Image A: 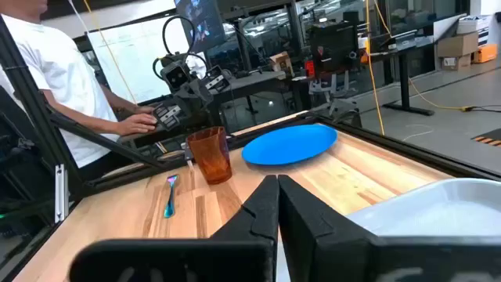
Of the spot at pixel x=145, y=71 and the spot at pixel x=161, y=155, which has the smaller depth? the spot at pixel x=161, y=155
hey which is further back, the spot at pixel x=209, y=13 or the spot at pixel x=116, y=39 the spot at pixel x=116, y=39
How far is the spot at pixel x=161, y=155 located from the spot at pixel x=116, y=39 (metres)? 2.93 m
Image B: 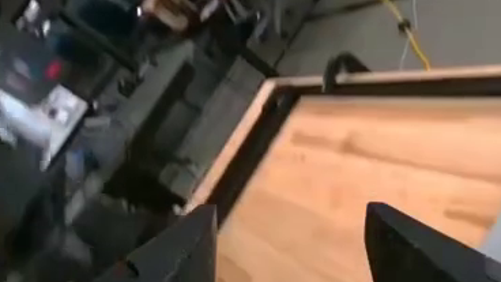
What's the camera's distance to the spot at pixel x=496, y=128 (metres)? 0.45 m
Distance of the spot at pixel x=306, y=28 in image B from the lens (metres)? 3.39 m
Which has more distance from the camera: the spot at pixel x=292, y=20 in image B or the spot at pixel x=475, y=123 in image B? the spot at pixel x=292, y=20 in image B
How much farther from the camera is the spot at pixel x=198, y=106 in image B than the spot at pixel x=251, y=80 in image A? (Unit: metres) 2.58 m
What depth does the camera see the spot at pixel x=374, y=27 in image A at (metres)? 3.39 m
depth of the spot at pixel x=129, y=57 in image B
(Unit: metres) 1.58 m
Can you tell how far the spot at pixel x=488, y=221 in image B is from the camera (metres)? 0.40 m
